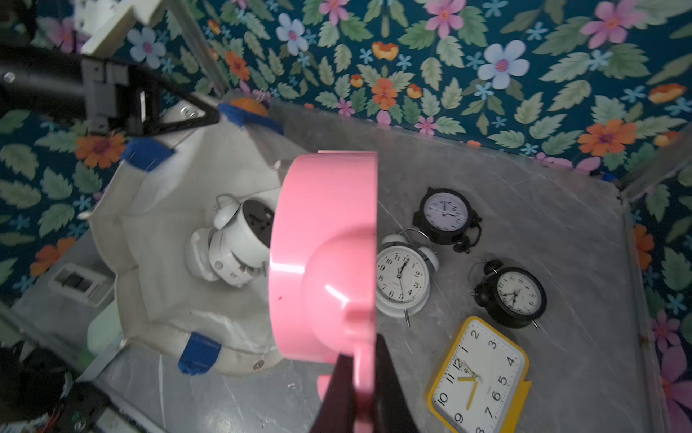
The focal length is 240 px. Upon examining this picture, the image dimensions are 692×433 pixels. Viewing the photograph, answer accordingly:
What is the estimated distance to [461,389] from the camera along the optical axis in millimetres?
335

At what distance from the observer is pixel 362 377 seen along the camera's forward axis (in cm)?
6.8

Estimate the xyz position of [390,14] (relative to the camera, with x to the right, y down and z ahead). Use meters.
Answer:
(0.068, -0.366, 0.485)

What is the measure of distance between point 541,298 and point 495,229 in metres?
0.149

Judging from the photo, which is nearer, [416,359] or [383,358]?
[383,358]

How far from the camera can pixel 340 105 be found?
0.707 m

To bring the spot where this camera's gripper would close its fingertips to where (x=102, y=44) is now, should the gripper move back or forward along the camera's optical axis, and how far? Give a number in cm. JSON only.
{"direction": "forward", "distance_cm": 12.1}

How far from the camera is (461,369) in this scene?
1.136 feet

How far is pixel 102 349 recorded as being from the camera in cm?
41.6

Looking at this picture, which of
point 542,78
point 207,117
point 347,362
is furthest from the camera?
point 542,78

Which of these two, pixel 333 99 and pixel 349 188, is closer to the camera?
pixel 349 188

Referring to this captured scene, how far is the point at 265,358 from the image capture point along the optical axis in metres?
0.311

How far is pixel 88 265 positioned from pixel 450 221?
803 mm

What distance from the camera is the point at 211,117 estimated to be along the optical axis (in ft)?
0.933

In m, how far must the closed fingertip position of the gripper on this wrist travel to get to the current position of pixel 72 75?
0.313

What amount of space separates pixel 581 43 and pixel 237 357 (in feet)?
2.231

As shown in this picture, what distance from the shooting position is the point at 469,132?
59.7 centimetres

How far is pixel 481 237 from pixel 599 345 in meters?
0.226

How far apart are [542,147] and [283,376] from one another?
2.232 ft

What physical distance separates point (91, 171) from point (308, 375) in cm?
72.7

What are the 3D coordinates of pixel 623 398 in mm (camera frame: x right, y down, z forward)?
(385, 253, 349)

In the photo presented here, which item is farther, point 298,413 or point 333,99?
point 333,99

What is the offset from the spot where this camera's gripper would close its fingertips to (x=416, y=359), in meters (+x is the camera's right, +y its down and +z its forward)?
(0.097, 0.177, 0.303)

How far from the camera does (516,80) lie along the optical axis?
0.473m

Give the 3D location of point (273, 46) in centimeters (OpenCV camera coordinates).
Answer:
(-22.7, -41.9, 65.8)

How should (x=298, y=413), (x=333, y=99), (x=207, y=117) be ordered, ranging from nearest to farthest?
1. (x=207, y=117)
2. (x=298, y=413)
3. (x=333, y=99)

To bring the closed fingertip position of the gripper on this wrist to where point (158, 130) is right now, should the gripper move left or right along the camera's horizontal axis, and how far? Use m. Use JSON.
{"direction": "left", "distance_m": 0.216}
